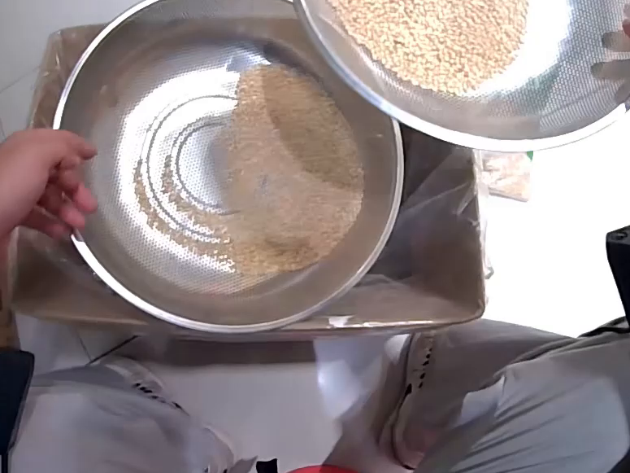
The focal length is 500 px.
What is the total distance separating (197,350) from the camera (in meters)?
0.78

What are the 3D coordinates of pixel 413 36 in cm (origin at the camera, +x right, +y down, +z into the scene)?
(7.5, -16.0, 36.8)

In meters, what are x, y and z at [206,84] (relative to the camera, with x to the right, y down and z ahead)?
(-0.132, -0.183, 0.571)

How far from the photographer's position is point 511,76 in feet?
1.21

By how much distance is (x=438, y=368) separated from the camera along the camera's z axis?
2.226 feet

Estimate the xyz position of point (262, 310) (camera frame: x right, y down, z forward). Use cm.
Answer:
(-5.4, 7.6, 51.0)

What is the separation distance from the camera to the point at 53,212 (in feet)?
1.21

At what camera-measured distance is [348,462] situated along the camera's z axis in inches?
29.59

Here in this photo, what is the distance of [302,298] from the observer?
51.4 cm

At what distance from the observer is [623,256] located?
28.3cm

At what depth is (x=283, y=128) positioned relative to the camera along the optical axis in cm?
59.6

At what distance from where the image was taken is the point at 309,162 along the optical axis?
1.971ft
